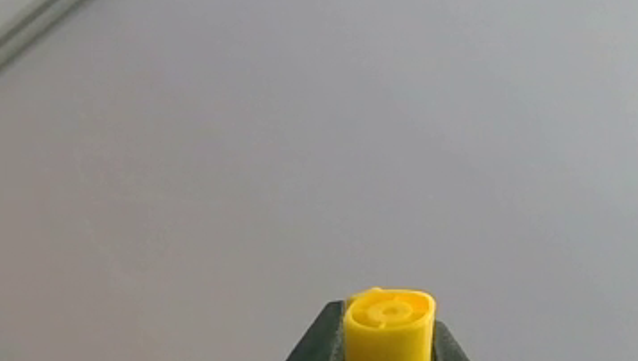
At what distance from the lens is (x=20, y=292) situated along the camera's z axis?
0.925 meters

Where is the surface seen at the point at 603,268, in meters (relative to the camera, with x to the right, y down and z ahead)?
(0.302, 0.093, 0.791)

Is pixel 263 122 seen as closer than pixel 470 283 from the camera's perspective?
No

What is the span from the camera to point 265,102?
90.6 centimetres

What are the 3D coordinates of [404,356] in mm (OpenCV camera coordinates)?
(12, 24, 102)

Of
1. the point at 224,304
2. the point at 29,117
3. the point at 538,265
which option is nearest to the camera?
the point at 538,265

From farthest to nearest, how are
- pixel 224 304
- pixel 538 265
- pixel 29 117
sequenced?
pixel 29 117 → pixel 224 304 → pixel 538 265

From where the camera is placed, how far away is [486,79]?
855 millimetres

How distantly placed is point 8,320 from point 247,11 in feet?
1.492

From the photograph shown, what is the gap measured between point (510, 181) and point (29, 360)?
58.4 cm

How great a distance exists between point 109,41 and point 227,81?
0.156 metres

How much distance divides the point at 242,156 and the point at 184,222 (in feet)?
0.328

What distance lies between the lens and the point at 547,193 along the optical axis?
2.681ft

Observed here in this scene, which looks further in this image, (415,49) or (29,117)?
(29,117)

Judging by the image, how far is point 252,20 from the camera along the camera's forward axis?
927 millimetres

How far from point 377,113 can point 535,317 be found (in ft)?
0.932

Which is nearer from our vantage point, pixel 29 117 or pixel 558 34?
pixel 558 34

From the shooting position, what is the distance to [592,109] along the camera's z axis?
0.823m

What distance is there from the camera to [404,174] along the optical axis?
0.855m

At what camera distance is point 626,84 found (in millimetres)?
820

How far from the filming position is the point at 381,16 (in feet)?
2.933

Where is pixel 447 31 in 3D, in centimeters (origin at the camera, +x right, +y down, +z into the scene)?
(14.7, -16.7, 87.4)

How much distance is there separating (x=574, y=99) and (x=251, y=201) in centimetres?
37.7
